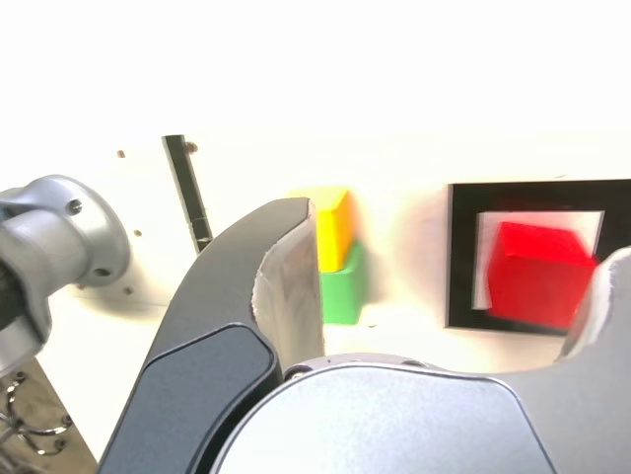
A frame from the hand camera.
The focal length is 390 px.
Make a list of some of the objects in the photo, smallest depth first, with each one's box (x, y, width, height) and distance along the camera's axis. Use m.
red cube: [487, 222, 110, 107]; 0.196 m
black square frame: [446, 180, 185, 155]; 0.202 m
yellow block: [289, 187, 66, 86]; 0.215 m
green block: [320, 242, 48, 83]; 0.237 m
black metal strip: [164, 135, 49, 117]; 0.279 m

